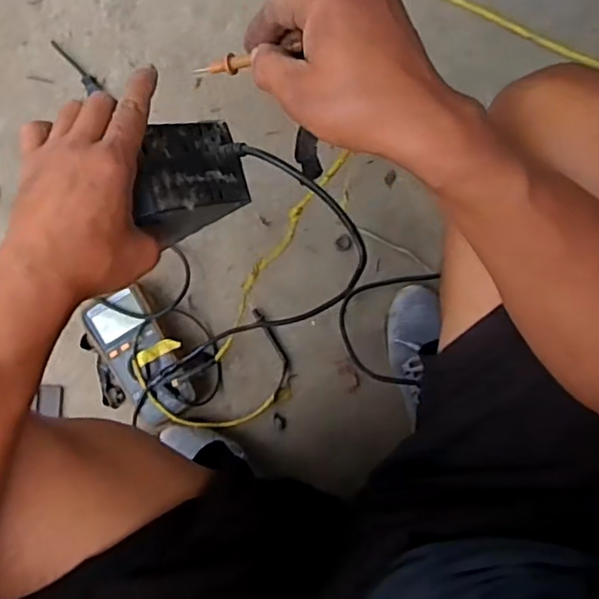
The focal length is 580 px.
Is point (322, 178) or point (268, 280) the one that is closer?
point (322, 178)

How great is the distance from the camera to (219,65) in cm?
37.5

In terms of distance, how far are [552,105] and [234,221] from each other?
462 millimetres

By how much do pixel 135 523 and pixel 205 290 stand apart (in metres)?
0.43

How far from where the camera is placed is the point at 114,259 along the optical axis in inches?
13.74

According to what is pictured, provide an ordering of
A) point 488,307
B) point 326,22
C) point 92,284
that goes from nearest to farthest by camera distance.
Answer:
point 326,22 < point 92,284 < point 488,307

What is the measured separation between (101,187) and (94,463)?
17.0 cm

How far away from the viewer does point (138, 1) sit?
0.79m

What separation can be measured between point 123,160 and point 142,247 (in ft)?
0.17

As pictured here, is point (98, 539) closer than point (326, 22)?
No

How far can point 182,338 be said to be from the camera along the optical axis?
73.4cm

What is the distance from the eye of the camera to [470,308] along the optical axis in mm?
434

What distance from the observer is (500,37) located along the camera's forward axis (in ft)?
2.42

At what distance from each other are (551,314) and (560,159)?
0.321ft

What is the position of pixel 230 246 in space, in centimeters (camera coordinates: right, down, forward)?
(-8.9, -6.9, 75.8)

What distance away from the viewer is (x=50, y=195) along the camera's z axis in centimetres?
33.9

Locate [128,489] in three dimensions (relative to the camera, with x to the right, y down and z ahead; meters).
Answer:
(-0.109, 0.121, 0.373)

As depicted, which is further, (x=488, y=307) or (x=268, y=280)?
(x=268, y=280)

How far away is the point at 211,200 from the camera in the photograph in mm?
415

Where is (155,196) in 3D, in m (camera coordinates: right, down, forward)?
(-0.094, -0.067, 0.383)

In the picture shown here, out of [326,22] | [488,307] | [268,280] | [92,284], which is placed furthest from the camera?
[268,280]

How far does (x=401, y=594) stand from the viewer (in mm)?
387

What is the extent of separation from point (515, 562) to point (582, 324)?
16.3cm
